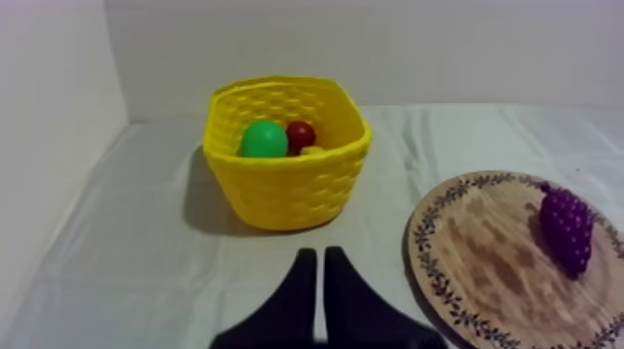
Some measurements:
need distance the surface at x=524, y=181 to the basket at x=287, y=186
Answer: 14.6 inches
need distance the surface at x=140, y=297 to the surface at x=464, y=127
Answer: 24.0 inches
need distance the surface at x=542, y=87 to the surface at x=186, y=189
Answer: 31.5 inches
need distance the surface at x=505, y=256 to the surface at x=565, y=89
Answer: 24.0 inches
